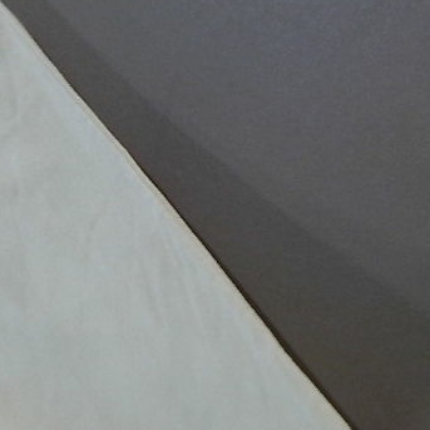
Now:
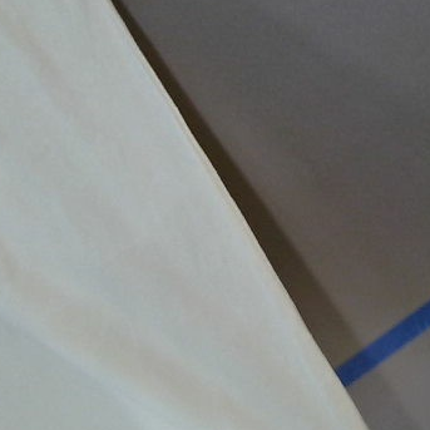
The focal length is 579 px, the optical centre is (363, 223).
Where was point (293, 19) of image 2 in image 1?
[351, 209]
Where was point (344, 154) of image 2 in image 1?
[425, 385]
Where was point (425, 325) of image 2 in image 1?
out of view
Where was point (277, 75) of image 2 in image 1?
[332, 280]
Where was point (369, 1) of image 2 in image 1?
out of view
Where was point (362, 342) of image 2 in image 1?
out of view
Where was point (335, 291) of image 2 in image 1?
out of view
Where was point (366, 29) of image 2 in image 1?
out of view
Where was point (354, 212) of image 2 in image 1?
out of view
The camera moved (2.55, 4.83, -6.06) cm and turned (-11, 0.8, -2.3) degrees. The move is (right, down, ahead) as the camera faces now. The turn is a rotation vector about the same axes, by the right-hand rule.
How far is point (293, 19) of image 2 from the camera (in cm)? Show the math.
Match in image 1: (351, 209)
Lens distortion: small
Without the rotation = (351, 209) rotated by (11, -0.8, 2.3) degrees = (345, 95)
Parallax in y = 95 - 19 = 76 px
Pixels from centre = 95 - 223 = -128 px
Depth = (focal length * move down - pixels from centre * move ahead) / parallax = (579 * 4.83 - (-128) * (-6.06)) / 76 = (2796.57 - 775.68) / 76 = 2020.89 / 76 = 26.6 cm
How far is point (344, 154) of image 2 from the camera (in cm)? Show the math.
Match in image 1: (425, 385)
Lens distortion: small
Without the rotation = (425, 385) rotated by (11, -0.8, 2.3) degrees = (411, 272)
Parallax in y = 272 - 154 = 118 px
Pixels from centre = 272 - 223 = 49 px
Depth = (focal length * move down - pixels from centre * move ahead) / parallax = (579 * 4.83 - 49 * (-6.06)) / 118 = (2796.57 - (-296.94)) / 118 = 3093.51 / 118 = 26.2 cm
